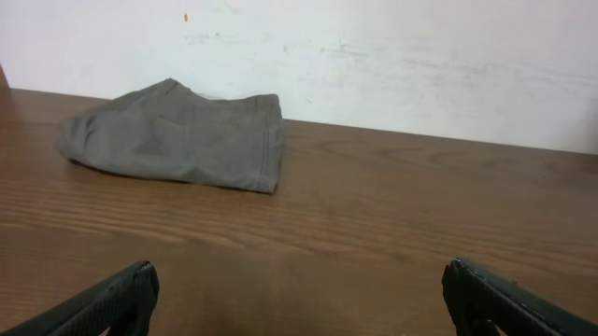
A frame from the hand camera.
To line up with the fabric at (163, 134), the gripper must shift left.
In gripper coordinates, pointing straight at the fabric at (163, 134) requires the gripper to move down.
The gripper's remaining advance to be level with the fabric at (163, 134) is 13.1in.
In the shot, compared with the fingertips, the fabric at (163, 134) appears higher.
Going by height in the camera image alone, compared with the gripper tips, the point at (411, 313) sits lower.
